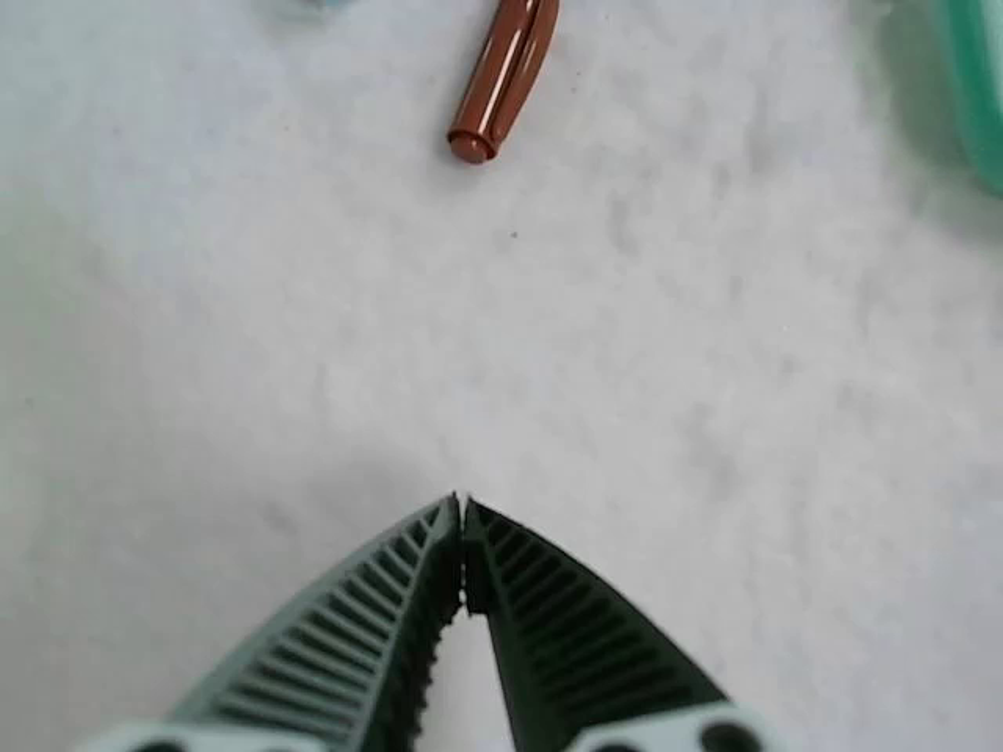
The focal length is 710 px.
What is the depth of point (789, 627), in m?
0.136
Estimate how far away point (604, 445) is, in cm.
14.4
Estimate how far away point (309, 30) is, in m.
0.164
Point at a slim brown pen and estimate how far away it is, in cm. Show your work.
Location: (502, 79)
Endpoints: (475, 66), (531, 89)
Size in the image = sqrt((531 - 475)^2 + (89 - 66)^2) = 61 px
Actual size ≈ 1.3 cm
Distance from the camera = focal length * actual size / size in the image = 710 * 1.3 / 61 = 15.1 cm
